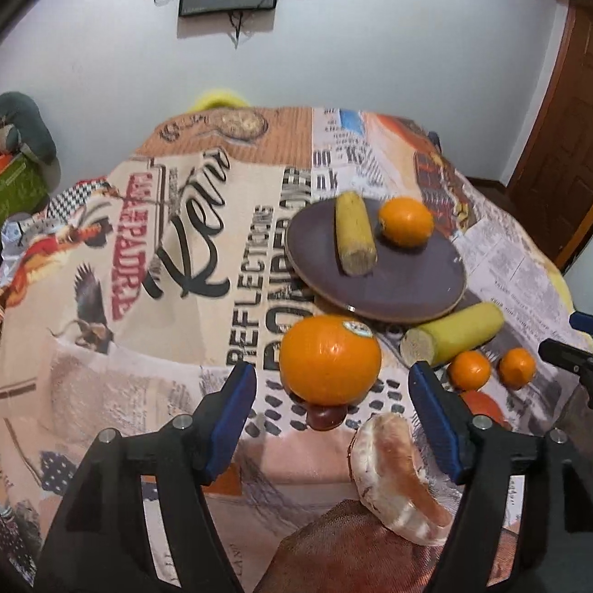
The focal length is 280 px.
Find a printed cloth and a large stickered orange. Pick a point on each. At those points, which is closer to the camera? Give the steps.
Printed cloth: at (173, 273), depth ~ 23.1 cm
Large stickered orange: at (330, 360), depth ~ 15.7 cm
Comparison: 15.7 < 23.1
Answer: large stickered orange
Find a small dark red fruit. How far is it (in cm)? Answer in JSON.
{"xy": [326, 417], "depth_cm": 17.0}
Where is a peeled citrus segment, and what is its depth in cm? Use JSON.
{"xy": [397, 483], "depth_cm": 13.3}
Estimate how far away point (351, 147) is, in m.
0.46
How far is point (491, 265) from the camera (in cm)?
32.6
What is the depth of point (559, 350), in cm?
15.4
